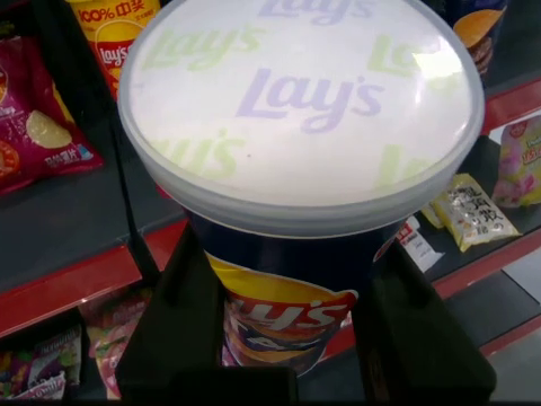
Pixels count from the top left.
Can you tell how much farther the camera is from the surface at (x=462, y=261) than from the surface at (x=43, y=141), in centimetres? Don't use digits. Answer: Thirty-two centimetres.
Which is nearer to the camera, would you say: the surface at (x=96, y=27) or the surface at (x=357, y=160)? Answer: The surface at (x=357, y=160).
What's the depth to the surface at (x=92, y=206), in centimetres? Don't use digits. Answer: Forty-one centimetres.
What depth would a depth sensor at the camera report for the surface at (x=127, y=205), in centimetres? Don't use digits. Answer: Forty-one centimetres.
